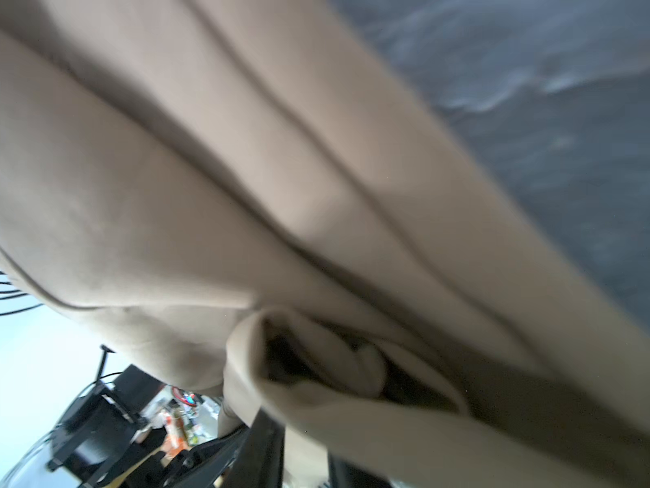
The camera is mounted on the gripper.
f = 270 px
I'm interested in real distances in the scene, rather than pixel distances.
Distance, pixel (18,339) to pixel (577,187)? ~835 millimetres.
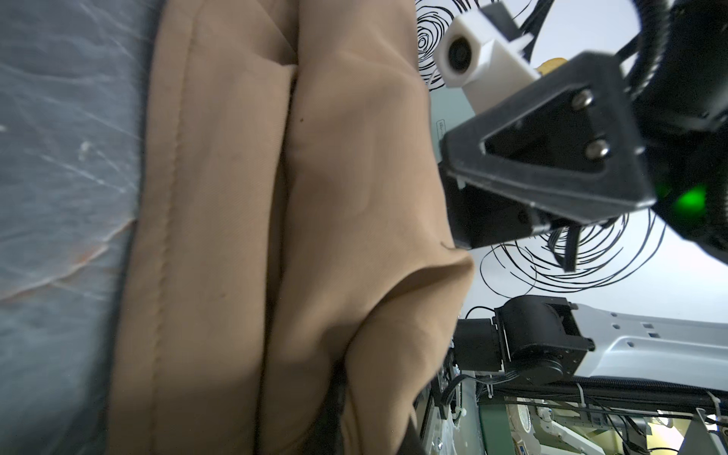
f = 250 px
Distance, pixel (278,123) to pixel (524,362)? ~351 millimetres.
